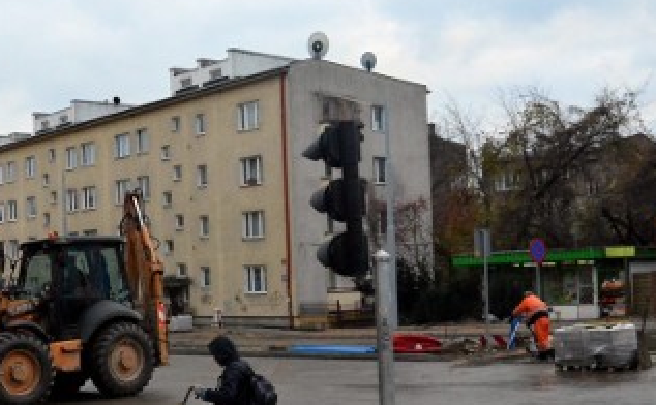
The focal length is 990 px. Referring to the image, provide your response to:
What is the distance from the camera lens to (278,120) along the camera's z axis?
43.0 meters

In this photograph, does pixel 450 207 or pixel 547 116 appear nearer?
pixel 547 116

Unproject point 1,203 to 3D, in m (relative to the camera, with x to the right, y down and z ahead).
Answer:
(-20.86, 0.02, 61.85)

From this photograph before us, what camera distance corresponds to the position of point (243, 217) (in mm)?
44568

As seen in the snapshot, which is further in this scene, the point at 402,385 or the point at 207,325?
the point at 207,325

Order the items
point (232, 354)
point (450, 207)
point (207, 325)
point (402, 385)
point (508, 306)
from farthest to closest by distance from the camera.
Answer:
point (450, 207)
point (207, 325)
point (508, 306)
point (402, 385)
point (232, 354)

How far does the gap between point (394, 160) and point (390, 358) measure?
42051mm

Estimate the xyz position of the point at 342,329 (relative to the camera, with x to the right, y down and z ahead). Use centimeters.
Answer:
(56, 501, 3886)

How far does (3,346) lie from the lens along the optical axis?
1426 cm

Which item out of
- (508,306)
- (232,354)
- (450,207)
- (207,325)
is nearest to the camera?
(232,354)

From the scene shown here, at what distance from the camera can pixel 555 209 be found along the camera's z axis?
148 ft

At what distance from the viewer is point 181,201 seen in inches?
1885

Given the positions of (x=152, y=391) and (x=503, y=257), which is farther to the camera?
(x=503, y=257)

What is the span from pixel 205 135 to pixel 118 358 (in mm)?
31303

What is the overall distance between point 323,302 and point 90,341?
88.1ft

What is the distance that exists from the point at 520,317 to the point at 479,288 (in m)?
16.7

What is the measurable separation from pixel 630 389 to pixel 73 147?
44869 mm

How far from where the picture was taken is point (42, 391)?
1466cm

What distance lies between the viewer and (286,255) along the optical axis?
138 ft

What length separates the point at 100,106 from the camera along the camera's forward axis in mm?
63745

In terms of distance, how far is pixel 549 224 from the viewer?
44723 millimetres

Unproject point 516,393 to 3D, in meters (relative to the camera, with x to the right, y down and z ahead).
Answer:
(2.77, 2.83, 14.71)

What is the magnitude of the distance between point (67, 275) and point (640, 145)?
106ft
